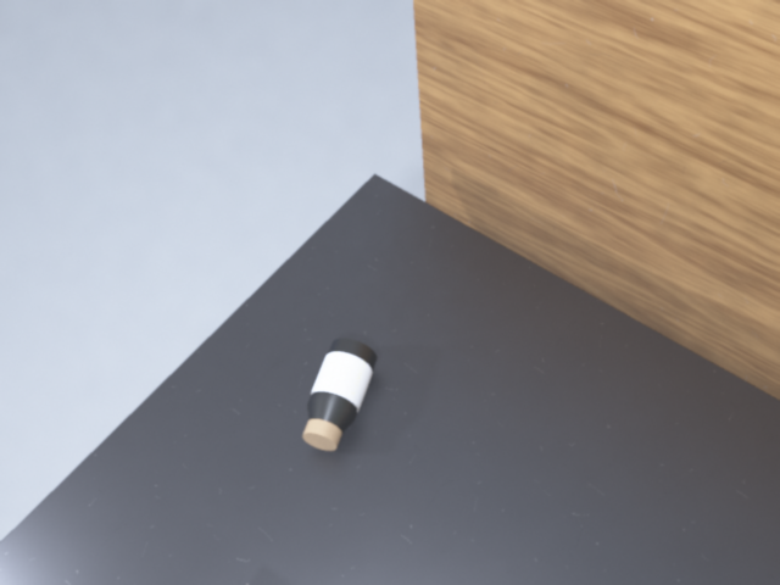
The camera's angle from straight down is 35°.
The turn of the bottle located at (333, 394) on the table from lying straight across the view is 72°.
